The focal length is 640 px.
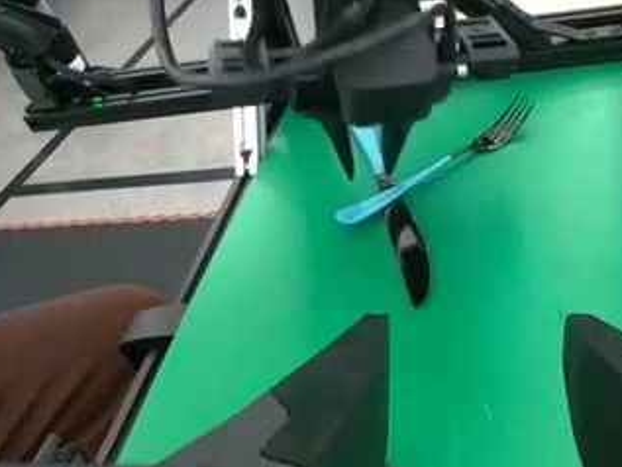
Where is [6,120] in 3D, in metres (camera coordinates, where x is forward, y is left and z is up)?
(2.967, 1.282, 0.487)

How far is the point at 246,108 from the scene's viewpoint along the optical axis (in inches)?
20.77

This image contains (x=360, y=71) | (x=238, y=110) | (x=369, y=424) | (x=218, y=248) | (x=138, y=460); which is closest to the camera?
(x=369, y=424)

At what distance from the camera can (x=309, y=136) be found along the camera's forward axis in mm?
533

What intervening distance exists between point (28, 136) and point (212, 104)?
240.9 centimetres

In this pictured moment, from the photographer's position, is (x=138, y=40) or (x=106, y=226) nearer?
(x=106, y=226)

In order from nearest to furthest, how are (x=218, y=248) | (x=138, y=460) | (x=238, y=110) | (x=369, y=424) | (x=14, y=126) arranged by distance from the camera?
(x=369, y=424) < (x=138, y=460) < (x=218, y=248) < (x=238, y=110) < (x=14, y=126)

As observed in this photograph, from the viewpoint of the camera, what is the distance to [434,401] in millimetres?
309

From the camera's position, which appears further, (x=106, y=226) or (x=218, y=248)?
(x=106, y=226)

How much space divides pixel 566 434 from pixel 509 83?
325 mm

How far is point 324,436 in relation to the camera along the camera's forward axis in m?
0.064

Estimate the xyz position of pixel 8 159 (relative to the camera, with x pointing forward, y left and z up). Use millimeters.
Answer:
(2665, 1143, 285)

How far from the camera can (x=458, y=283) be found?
14.24 inches

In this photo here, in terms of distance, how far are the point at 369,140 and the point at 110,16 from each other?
3479 millimetres

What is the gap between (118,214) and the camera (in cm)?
211.9

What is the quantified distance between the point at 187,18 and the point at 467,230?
10.620 ft

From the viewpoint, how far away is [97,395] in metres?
0.652

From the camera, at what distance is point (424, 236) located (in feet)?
1.316

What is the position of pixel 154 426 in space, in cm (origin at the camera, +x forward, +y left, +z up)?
(35.3, 8.0, -10.2)

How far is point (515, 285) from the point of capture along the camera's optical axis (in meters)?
0.347

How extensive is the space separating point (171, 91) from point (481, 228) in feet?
1.211

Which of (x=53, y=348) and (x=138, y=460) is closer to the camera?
(x=138, y=460)

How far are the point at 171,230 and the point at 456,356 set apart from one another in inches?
67.30
